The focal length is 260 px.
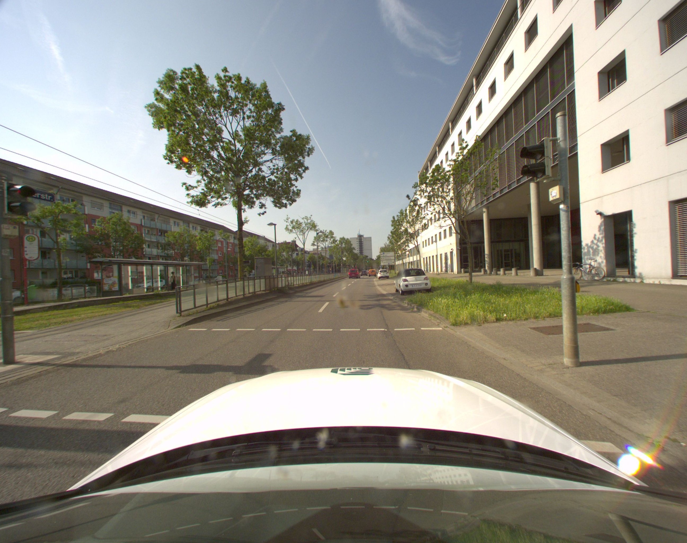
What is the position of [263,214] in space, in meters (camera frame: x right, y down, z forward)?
(-5.40, -3.49, 16.39)

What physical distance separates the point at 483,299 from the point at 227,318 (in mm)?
8574

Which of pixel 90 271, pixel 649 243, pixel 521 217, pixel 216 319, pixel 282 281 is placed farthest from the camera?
pixel 90 271

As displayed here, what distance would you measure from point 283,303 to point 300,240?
602 inches

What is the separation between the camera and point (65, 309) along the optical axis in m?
13.1

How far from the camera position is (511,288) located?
10241 mm

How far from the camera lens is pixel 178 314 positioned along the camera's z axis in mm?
8450

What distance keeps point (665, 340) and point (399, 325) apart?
4646 mm

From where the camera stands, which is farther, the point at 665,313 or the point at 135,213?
the point at 135,213

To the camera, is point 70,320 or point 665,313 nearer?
point 665,313

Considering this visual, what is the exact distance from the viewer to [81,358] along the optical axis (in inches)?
197

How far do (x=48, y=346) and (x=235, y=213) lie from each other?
9390 millimetres

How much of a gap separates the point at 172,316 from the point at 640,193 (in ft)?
62.0

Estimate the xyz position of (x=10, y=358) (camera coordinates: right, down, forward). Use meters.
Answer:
(-6.68, 1.72, 5.08)

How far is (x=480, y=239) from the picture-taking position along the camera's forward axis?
3470 cm

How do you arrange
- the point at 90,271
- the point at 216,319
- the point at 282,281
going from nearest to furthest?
the point at 216,319 → the point at 282,281 → the point at 90,271

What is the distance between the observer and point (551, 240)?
33850mm

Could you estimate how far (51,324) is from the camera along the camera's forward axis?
837 centimetres

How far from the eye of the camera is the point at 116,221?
95.4 feet

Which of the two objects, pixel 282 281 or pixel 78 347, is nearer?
pixel 78 347

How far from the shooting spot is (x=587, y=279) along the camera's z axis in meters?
13.5

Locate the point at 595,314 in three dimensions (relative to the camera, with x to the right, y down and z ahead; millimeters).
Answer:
(5846, 1031, 6077)

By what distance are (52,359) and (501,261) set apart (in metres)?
45.1
